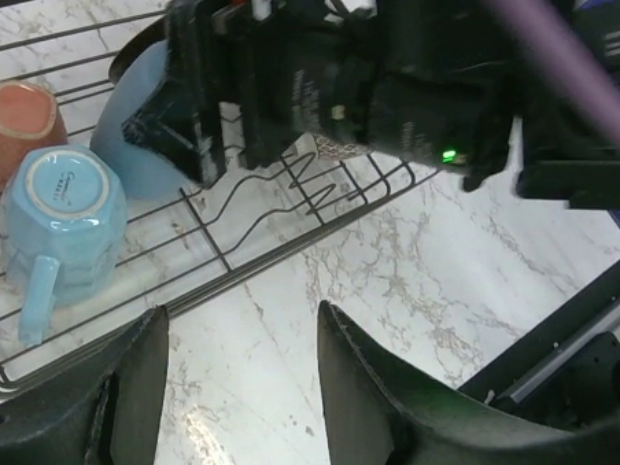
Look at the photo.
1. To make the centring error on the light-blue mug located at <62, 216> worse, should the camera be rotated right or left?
right
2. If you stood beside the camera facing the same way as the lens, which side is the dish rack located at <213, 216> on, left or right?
left
